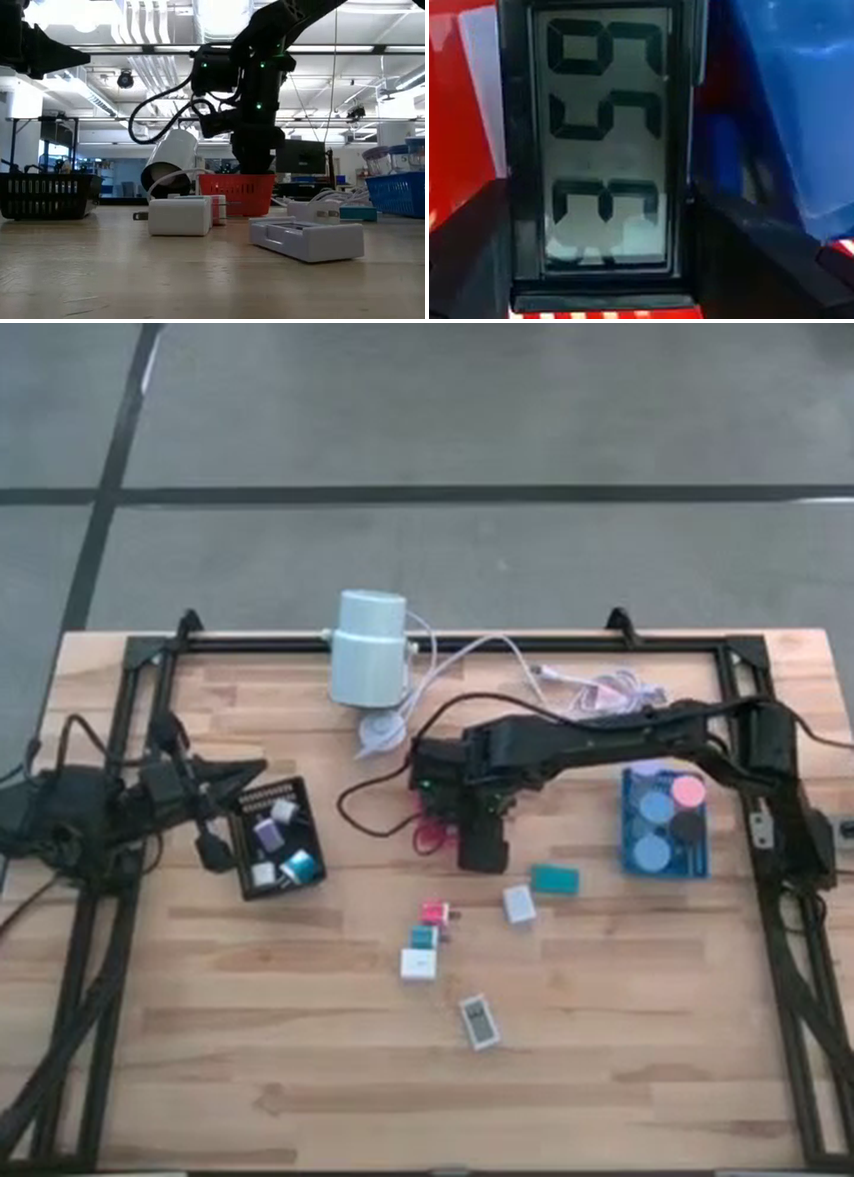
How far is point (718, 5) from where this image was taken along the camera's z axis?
0.103 metres

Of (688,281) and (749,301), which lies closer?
(749,301)

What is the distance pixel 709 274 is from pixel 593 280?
0.86 inches

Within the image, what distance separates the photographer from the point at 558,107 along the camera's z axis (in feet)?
0.298

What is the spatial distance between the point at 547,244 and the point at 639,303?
21mm

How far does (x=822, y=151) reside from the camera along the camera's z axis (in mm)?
114

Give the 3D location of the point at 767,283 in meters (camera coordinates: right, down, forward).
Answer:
(0.017, 0.017, 0.078)

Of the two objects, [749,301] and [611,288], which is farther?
[611,288]

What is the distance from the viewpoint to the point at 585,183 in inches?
3.81

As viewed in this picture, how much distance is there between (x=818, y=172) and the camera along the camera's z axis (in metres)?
0.115

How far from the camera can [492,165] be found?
125 mm

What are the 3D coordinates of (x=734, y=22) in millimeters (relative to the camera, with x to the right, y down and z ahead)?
(17, -26, 103)

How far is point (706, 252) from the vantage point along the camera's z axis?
0.319ft

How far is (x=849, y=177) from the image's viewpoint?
119 mm

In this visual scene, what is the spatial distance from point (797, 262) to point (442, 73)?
0.083m

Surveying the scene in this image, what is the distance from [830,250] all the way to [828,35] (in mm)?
46

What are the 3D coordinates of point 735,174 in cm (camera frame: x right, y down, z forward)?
(2.0, 0.3, 12.0)

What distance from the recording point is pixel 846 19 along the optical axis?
108 millimetres

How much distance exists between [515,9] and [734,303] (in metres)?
0.058

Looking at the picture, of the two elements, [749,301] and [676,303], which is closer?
[749,301]

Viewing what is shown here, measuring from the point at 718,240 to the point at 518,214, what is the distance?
0.116 feet
